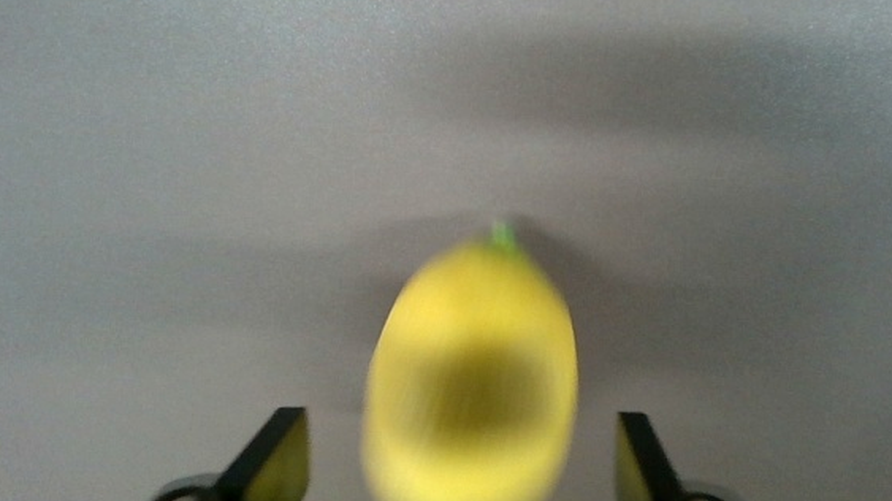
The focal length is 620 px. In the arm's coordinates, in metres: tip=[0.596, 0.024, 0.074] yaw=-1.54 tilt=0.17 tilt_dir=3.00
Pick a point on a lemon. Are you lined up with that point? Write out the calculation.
Lemon: pixel (472, 368)
Spot straight below the gripper: (466, 422)
Error right in the picture ≈ 0.002 m
Error up in the picture ≈ 0.013 m
Picture right, in the arm's axes = (cos(yaw), sin(yaw)) = (cos(-1.54), sin(-1.54)) = (0.031, -1.000)
Picture up, in the arm's axes = (-sin(yaw), cos(yaw)) = (1.000, 0.031)
Move = error right × picture right + error up × picture up = 0.002 × (0.031, -1.000) + 0.013 × (1.000, 0.031) = (0.013, -0.002) m
New position = tip + move = (0.596, 0.024) + (0.013, -0.002) = (0.609, 0.022) m
Length of the move = √(0.013² + (-0.002)²) = 0.013 m
Lined up (within 0.02 m)? 0.013 < 0.02, so yes
